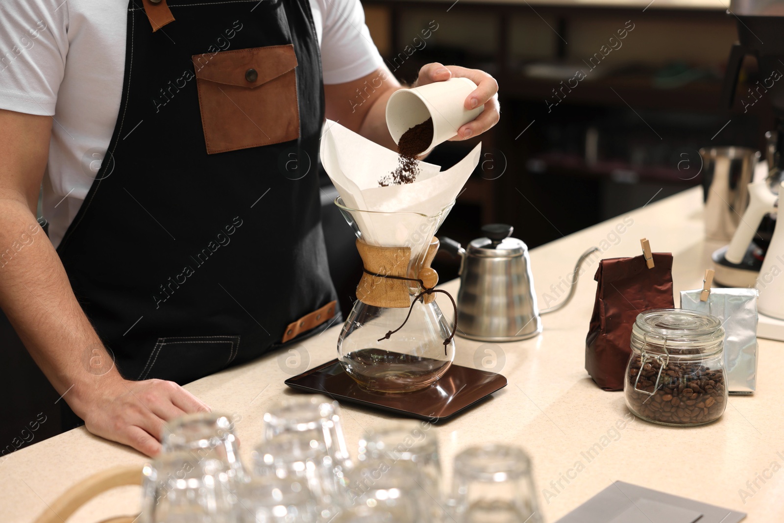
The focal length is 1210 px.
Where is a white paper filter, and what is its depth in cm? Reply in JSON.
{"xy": [368, 195], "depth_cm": 134.5}
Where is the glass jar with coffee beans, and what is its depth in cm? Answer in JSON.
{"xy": [676, 368], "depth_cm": 134.2}
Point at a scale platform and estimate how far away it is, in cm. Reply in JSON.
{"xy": [406, 403], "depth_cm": 138.6}
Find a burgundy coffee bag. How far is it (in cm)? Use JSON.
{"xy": [623, 311], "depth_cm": 146.1}
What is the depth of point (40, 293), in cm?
141.9
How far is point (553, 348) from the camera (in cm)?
159.7
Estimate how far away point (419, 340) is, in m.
1.401
